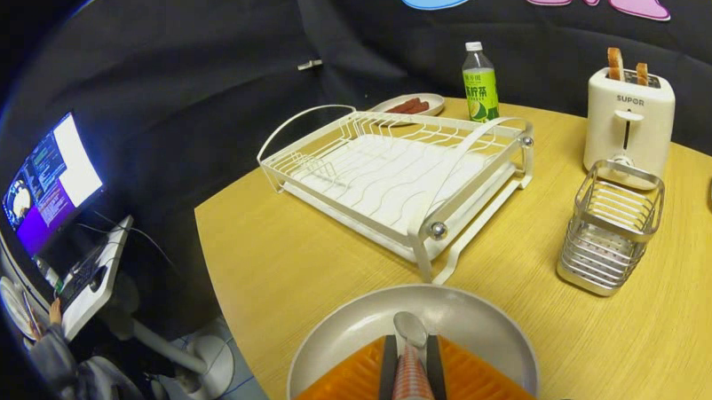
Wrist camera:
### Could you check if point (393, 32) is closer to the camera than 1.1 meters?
yes

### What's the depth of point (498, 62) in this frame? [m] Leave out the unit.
0.613

